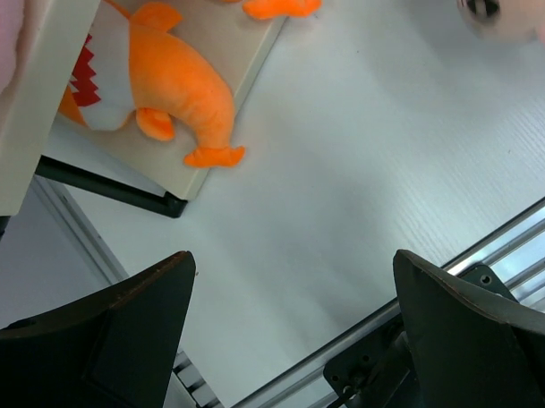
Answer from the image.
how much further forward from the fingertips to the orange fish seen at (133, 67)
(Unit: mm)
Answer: 191 millimeters in the pointing direction.
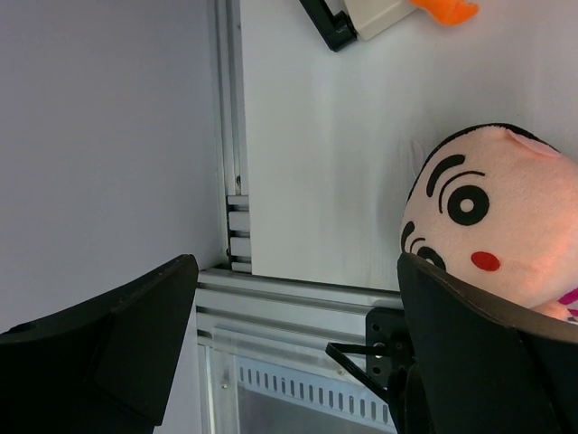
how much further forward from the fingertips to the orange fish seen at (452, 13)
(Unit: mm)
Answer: 180 millimeters in the pointing direction.
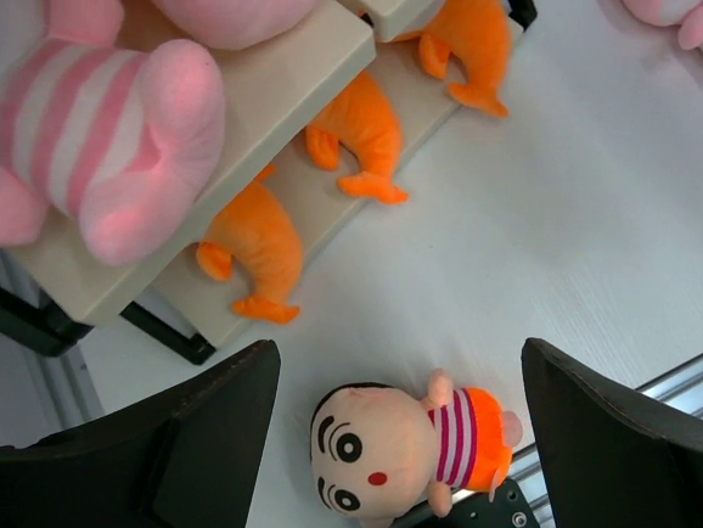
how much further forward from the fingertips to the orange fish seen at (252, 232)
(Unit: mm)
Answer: 212 millimeters in the pointing direction.
